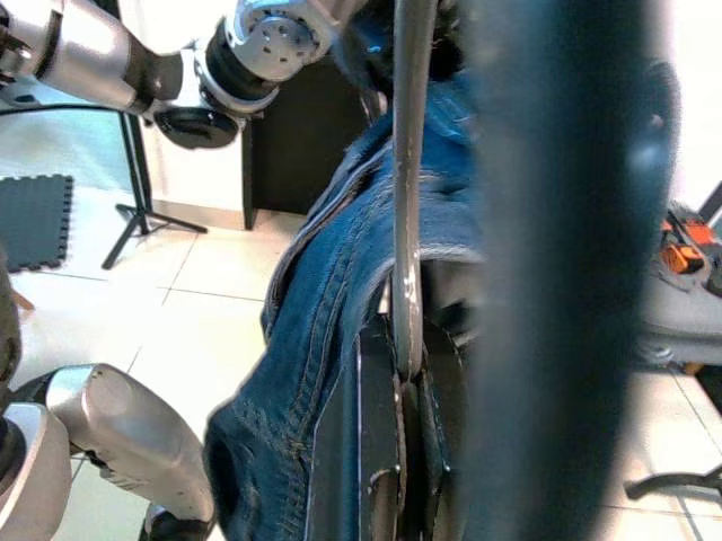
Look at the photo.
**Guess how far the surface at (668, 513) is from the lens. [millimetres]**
The depth is 993 mm.

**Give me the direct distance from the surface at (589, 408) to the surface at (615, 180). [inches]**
Straight line: 1.7 in.

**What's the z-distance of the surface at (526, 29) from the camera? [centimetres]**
The depth is 7.4 cm.

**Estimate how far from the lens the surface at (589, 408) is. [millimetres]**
I'd say 86 mm.

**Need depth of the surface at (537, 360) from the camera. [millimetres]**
Maybe 86 mm.

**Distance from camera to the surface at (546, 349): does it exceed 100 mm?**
no

